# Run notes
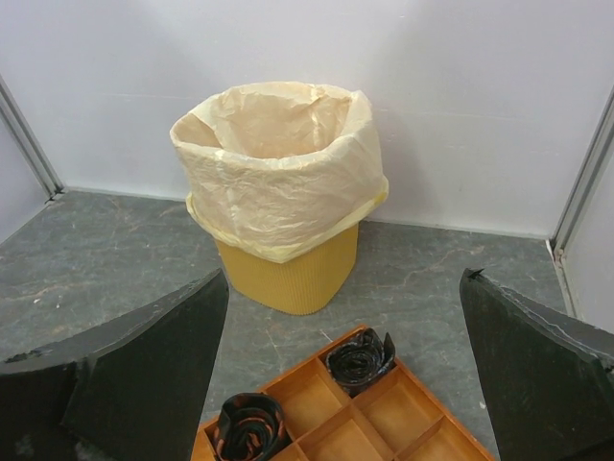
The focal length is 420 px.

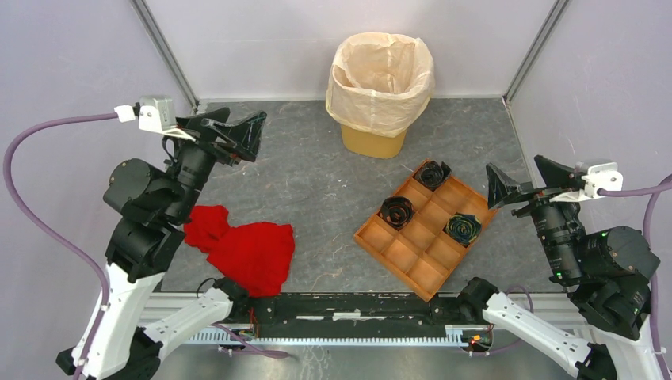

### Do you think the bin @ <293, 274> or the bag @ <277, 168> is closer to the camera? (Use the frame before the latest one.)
bag

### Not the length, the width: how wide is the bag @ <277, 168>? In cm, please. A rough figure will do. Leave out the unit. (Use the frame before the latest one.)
27

